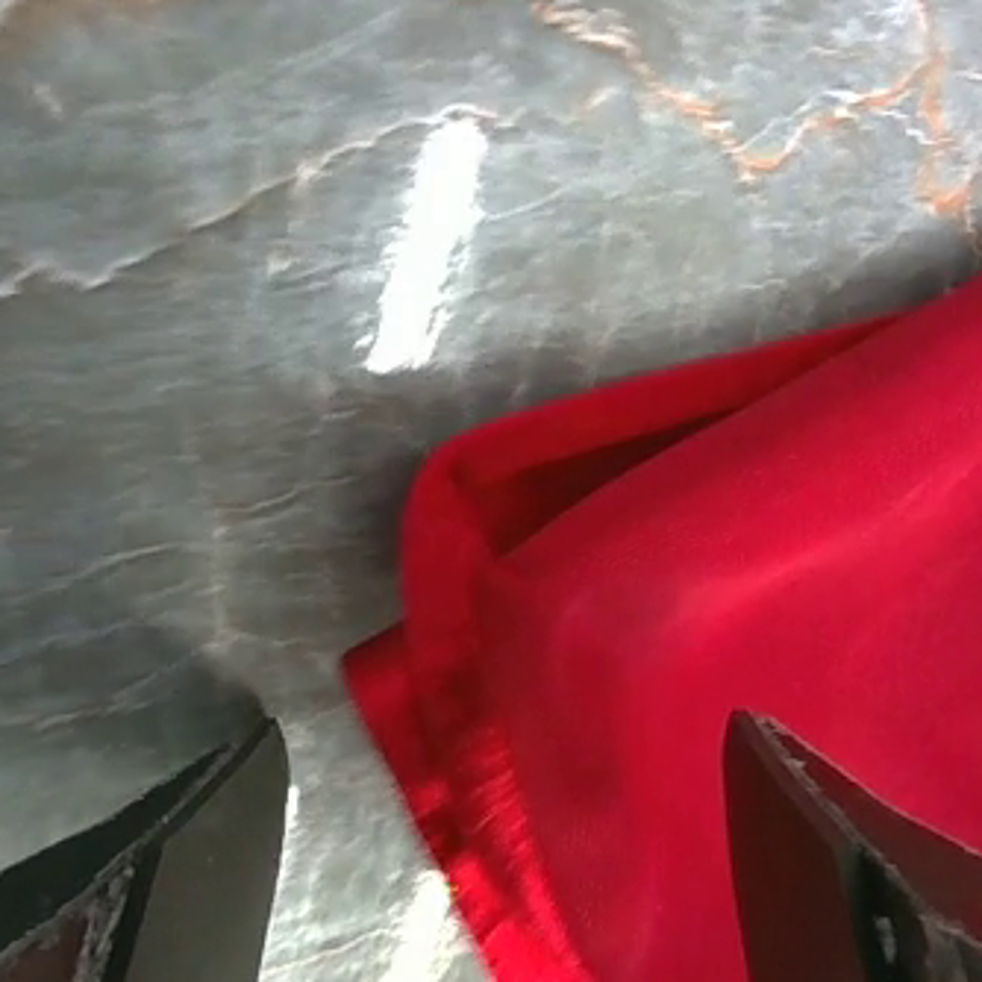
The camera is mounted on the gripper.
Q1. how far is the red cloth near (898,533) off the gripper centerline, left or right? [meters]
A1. 0.069 m right.

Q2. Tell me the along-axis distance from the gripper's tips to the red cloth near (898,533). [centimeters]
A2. Roughly 5.7 cm.

